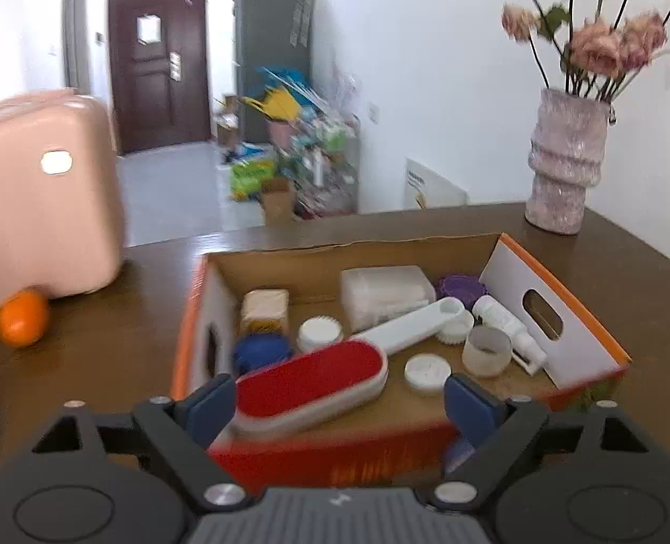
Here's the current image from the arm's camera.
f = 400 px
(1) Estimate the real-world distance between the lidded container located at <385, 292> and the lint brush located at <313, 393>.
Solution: about 5 in
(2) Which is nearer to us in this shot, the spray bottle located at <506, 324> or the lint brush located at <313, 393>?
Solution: the lint brush
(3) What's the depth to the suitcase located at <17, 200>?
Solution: about 13 in
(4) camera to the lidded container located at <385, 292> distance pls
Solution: about 15 in
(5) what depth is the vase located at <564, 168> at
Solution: about 21 in
